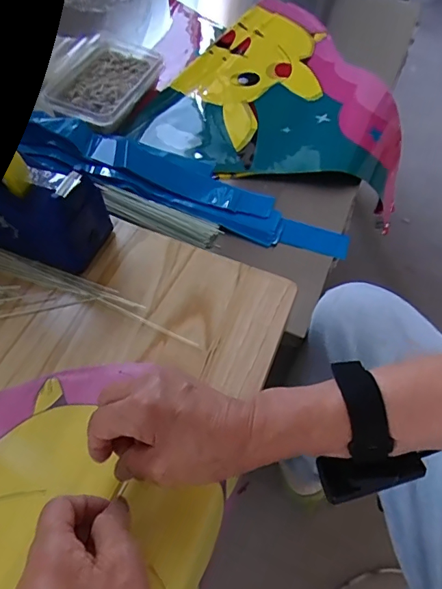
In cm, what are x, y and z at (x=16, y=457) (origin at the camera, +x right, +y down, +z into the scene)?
(-16.8, 13.4, 37.0)

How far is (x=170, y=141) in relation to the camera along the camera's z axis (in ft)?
2.126

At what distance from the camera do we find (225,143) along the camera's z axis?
0.650 meters

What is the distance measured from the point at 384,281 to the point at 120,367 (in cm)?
85.4

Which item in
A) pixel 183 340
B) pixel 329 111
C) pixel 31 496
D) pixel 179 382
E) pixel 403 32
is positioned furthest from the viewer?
pixel 403 32

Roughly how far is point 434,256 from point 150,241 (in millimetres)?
909

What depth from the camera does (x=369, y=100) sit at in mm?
688

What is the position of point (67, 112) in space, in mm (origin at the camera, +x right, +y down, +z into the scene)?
(-208, -246, 609)

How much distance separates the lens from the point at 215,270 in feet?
1.563

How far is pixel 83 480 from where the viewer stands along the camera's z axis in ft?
1.172

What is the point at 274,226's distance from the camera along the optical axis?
574 millimetres

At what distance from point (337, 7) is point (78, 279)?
0.907m

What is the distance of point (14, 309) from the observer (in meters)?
0.438

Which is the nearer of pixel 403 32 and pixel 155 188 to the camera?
pixel 155 188

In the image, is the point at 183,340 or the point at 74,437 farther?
the point at 183,340

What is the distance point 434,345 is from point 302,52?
0.558 meters

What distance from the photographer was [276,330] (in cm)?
44.0

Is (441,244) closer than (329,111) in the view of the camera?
No

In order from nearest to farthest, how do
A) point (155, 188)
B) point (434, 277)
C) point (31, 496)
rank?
point (31, 496) → point (155, 188) → point (434, 277)

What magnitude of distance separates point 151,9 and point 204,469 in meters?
0.931

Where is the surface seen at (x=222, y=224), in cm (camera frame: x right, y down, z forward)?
(0.2, -8.8, 56.4)

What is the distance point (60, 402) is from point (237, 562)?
1.888 feet

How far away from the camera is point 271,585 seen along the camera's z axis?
775mm
